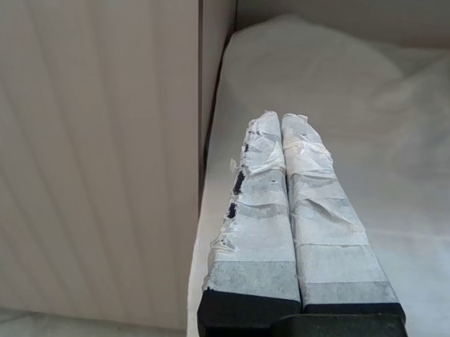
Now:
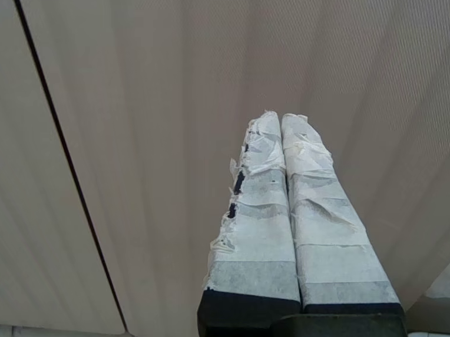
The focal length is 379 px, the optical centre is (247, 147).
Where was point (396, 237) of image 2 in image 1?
[115, 197]
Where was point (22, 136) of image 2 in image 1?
out of view
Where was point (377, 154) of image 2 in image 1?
[24, 104]
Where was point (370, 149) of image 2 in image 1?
[12, 97]
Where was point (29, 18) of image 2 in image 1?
out of view
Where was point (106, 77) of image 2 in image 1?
out of view
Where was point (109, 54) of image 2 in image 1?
out of view
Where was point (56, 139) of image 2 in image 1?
out of view
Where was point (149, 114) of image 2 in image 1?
out of view
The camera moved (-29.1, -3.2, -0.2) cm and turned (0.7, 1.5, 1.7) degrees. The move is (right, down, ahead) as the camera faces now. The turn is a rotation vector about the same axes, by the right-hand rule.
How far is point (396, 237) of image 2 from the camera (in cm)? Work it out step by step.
Match in image 1: (115, 197)
Lens distortion: small
Without the rotation = (115, 197) rotated by (-0.7, -1.5, -1.7) degrees = (105, 206)
Shift in x = 105 - 396 = -291 px
Pixels from centre = 105 - 247 = -142 px
Depth = (focal length · move right - pixels from centre · move ahead) / shift = (379 · (-29.1) - (-142) · (-0.2)) / (-291) = (-11028.9 - 28.4) / (-291) = -11057.3 / (-291) = 38.0 cm
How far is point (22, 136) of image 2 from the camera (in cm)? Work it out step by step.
Match in image 1: out of view, so can't triangulate
Depth by eye ≈ 30.5 cm
